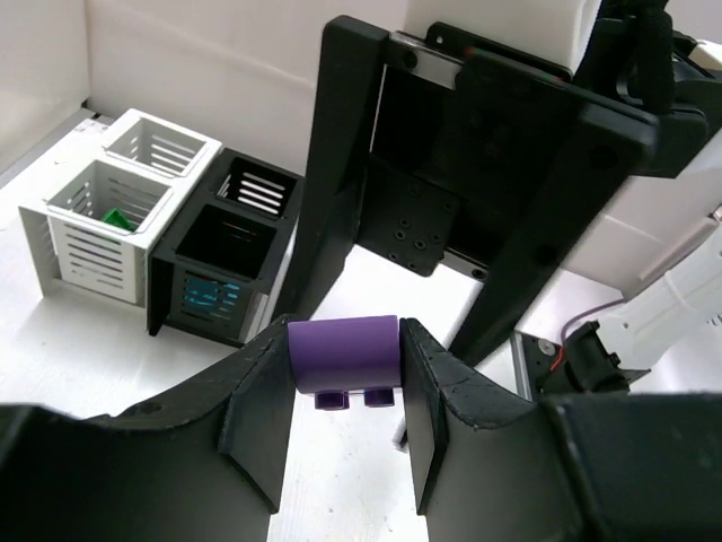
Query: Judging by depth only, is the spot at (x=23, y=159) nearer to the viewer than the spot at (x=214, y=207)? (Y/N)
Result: N
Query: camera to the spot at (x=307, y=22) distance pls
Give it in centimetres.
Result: 58.7 centimeters
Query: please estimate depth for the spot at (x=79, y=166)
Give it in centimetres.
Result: 41.0 centimeters
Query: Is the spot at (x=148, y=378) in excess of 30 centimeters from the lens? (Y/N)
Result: Y
